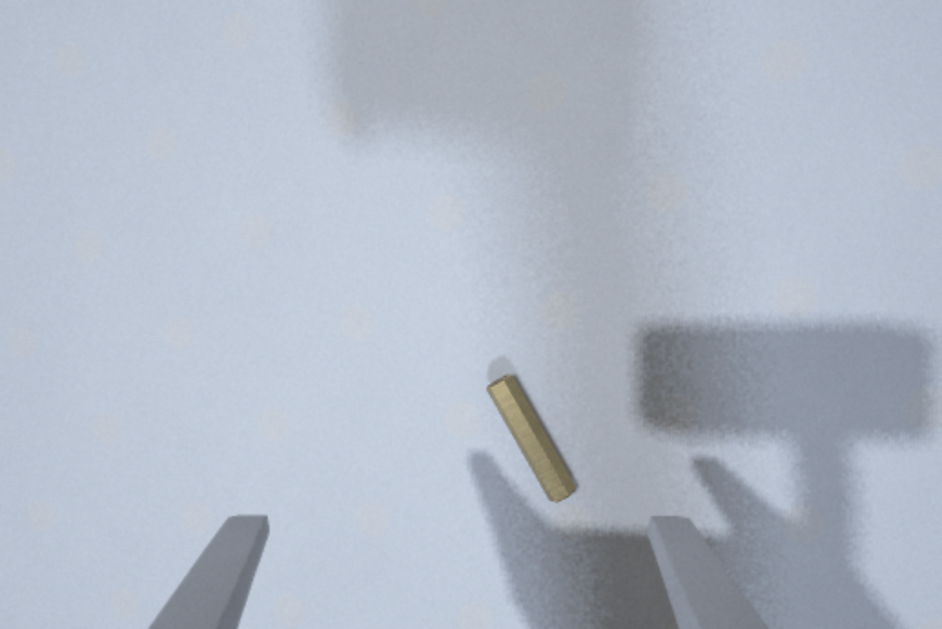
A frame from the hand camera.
Query: Measure the sideways offset of the driver bit from the jaws.
Result: right 2.3 cm
Query: What's the spacing between the jaw tips and pixel (314, 567)?
Result: approx. 13.4 cm
Query: Estimate the distance between the fingertips and pixel (113, 487).
Result: approx. 18.4 cm
Query: In image terms, is pixel (157, 567) left of the end effector? (Y/N)
Result: Y
Query: Depth reading at the driver bit?
Result: approx. 18.6 cm
Query: Along the gripper's forward direction, how far do the fingertips have left to pixel (157, 567)?
Result: approx. 8.1 cm
